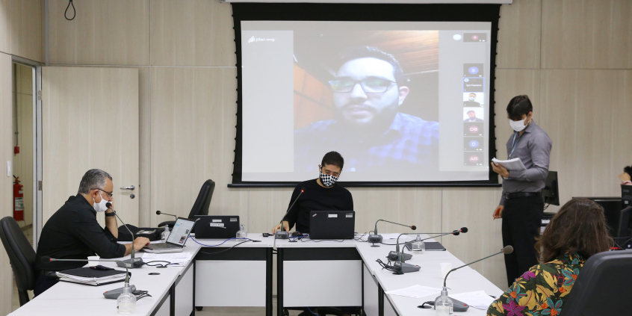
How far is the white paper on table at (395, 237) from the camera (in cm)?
357.4
